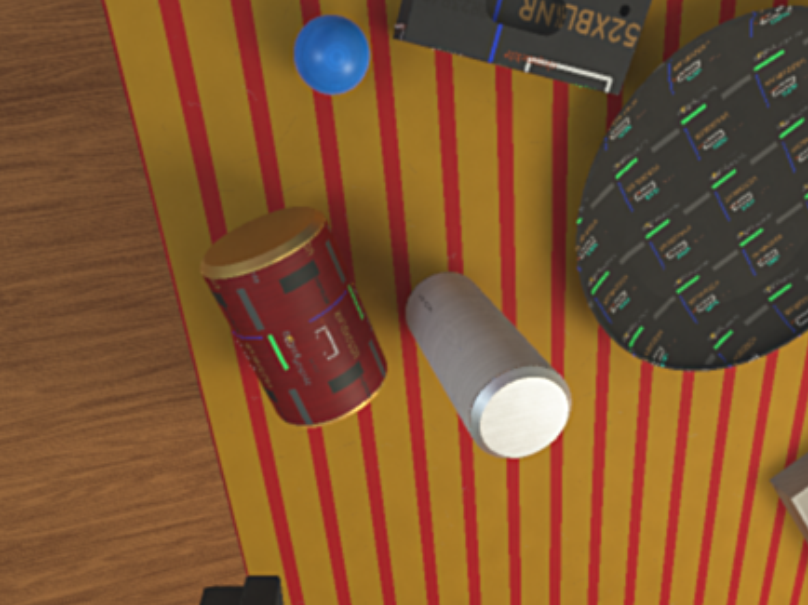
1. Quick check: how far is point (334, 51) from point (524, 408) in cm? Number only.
19.9
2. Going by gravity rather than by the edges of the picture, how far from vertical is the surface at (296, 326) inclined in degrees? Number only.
89
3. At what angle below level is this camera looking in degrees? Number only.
62
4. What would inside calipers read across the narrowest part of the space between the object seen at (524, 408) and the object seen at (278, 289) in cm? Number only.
2.3
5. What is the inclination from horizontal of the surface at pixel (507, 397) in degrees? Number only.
1
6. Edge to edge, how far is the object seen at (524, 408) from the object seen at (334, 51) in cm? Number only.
13.1
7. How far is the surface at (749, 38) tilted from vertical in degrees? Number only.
67
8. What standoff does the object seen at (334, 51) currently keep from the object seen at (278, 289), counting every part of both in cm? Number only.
6.2
